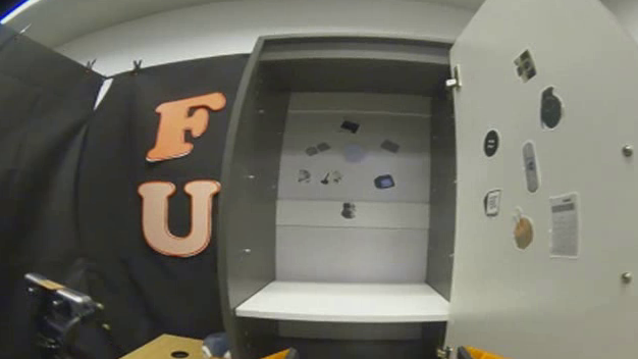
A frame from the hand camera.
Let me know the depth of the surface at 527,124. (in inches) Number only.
10.8

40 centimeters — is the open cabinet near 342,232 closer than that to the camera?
no

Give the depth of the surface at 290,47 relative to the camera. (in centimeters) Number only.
66.8

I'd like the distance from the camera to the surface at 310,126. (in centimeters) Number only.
89.9

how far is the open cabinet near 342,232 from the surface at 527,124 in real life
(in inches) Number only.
23.5

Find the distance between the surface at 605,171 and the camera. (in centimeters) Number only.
15.3

